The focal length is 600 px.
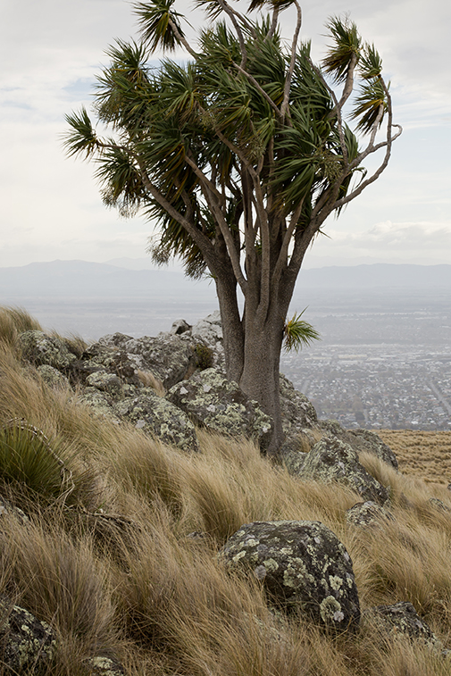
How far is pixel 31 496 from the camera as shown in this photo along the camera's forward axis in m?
3.91

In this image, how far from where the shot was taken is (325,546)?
373cm

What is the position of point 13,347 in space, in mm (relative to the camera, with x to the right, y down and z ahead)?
(-3269, 92, 9725)

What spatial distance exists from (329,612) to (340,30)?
389 inches

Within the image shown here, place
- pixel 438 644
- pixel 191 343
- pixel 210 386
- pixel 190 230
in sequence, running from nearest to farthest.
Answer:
pixel 438 644 < pixel 210 386 < pixel 190 230 < pixel 191 343

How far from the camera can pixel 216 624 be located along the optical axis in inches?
116

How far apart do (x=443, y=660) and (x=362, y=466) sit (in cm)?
572

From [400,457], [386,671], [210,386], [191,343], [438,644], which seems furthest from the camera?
[400,457]

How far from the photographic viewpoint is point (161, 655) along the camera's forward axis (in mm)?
2886

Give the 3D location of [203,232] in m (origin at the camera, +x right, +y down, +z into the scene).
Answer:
(-0.44, -2.16, 11.97)

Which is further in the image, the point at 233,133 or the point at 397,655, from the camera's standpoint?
the point at 233,133

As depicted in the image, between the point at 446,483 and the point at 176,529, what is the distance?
1413 centimetres

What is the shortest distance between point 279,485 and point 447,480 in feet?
46.7

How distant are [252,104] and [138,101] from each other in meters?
2.12

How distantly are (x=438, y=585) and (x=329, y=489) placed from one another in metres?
2.48

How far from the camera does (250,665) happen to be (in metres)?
2.69

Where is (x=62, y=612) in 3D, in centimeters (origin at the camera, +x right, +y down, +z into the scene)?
(-68, 114, 281)

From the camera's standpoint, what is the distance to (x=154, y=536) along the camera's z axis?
3692 mm

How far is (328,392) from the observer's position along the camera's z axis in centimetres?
7614

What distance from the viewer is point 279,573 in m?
3.53

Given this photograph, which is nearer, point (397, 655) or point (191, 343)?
point (397, 655)

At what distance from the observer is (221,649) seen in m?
2.76

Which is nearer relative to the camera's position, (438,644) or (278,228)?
(438,644)
